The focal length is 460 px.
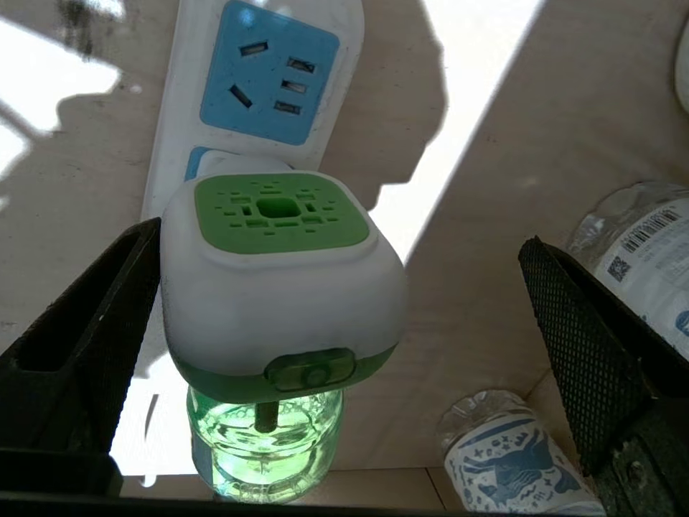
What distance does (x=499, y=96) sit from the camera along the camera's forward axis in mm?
198

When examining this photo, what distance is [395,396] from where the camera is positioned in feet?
0.983

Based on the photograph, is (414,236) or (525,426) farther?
(525,426)

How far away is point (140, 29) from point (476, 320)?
8.93 inches

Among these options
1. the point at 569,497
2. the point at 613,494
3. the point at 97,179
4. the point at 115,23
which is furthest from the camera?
the point at 569,497

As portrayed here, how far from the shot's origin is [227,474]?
0.129 meters

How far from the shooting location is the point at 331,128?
164 millimetres

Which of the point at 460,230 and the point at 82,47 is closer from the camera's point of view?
the point at 82,47

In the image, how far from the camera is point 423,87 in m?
0.184

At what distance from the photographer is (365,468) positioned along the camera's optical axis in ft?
1.122

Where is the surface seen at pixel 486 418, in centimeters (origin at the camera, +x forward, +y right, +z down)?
(30.5, 9.0, 10.3)

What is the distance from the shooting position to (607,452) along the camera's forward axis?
9.1cm

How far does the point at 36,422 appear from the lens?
0.206 ft

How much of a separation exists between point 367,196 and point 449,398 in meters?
0.179

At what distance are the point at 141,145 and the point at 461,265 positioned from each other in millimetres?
167

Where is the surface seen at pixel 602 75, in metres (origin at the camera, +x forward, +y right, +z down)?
(0.209, 0.111, -0.079)

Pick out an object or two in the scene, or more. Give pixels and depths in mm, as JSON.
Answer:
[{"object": "long white power strip", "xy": [184, 129], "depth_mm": 157}]

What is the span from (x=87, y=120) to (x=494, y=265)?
0.672 ft
